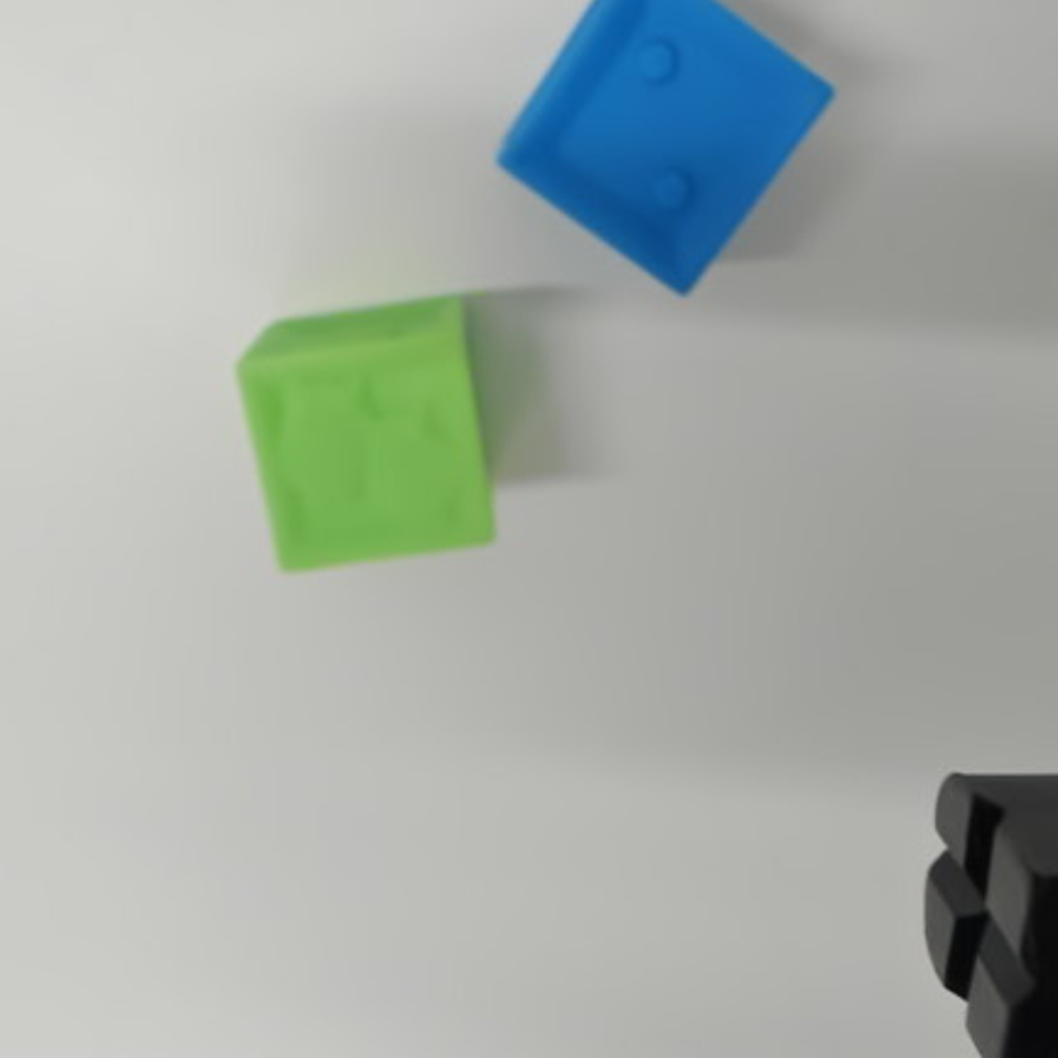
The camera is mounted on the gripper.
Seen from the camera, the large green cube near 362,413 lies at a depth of 29.5 centimetres.
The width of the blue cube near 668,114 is 5.4 centimetres.
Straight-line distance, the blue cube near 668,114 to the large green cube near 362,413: 9.7 centimetres.
